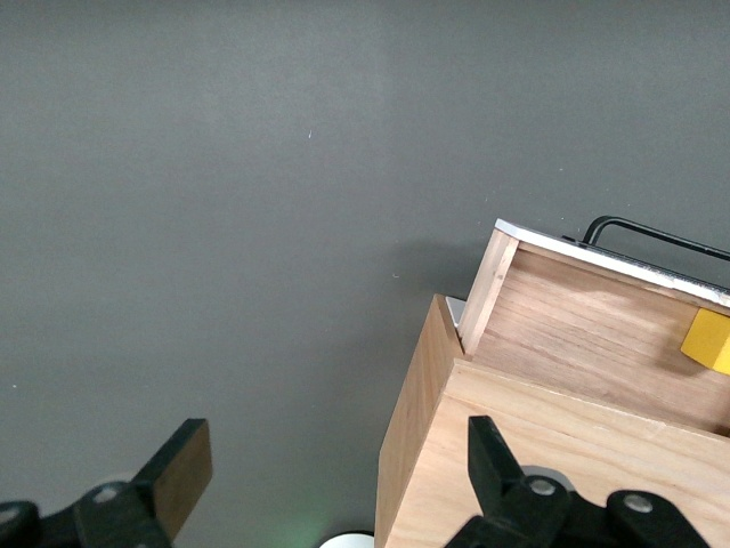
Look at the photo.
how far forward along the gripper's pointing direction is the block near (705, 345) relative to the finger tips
25.1 centimetres
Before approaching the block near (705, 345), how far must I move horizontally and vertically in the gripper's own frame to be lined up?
right by 32.9 centimetres, down by 2.3 centimetres
